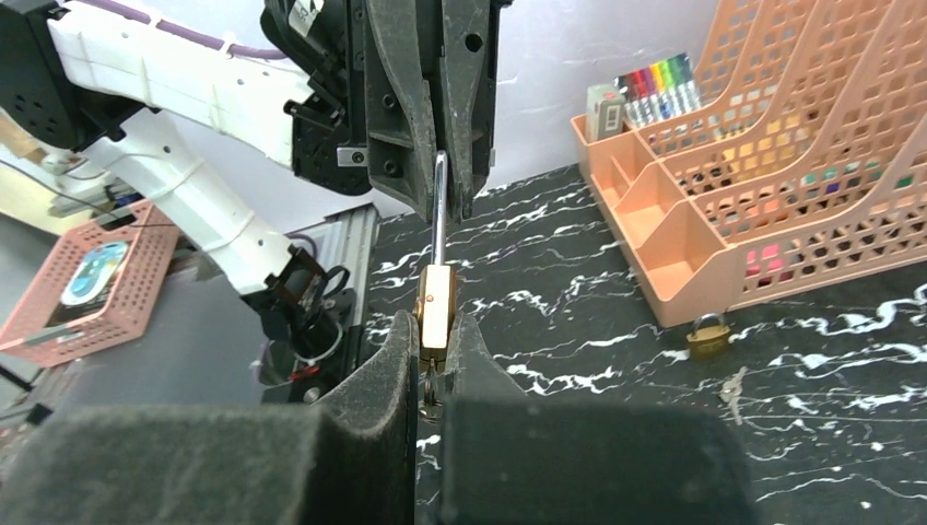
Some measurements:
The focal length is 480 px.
If the robot picked up the peach plastic slotted organiser @ x=49, y=347, it would carry it to the brass padlock by moving it to the right in the frame.
the depth move for the brass padlock to reach the peach plastic slotted organiser @ x=49, y=347, relative to the camera, is farther
